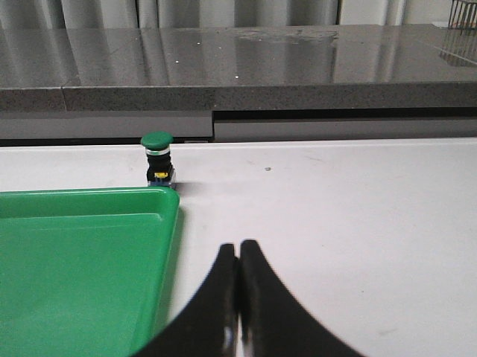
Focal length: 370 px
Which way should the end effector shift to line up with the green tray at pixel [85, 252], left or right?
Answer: I'd say left.
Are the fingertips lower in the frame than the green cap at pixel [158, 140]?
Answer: Yes.
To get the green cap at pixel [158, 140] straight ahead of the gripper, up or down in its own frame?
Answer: To aim directly at the green cap at pixel [158, 140], the end effector must shift, in its own frame, down.
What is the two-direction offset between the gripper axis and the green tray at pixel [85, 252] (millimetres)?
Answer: Move the gripper 156 mm to the left and 138 mm down.
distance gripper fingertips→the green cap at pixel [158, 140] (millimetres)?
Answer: It's 335 mm.
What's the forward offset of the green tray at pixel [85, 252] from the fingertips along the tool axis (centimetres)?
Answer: 22.0 cm or so.
